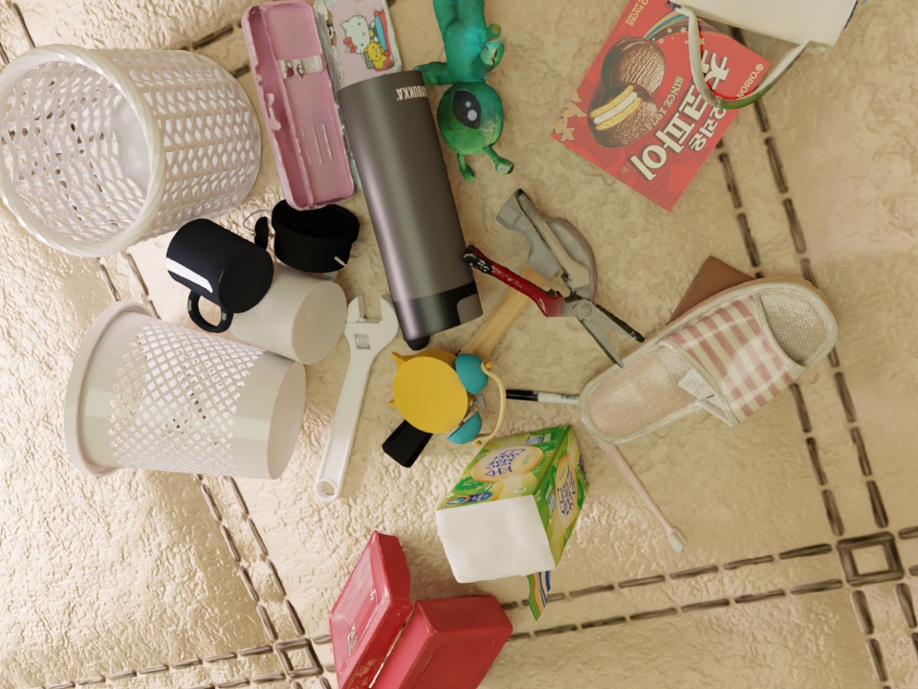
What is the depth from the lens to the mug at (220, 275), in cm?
87.5
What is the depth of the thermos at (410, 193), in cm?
83.7
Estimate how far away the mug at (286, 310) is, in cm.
93.4
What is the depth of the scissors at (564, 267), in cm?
83.6
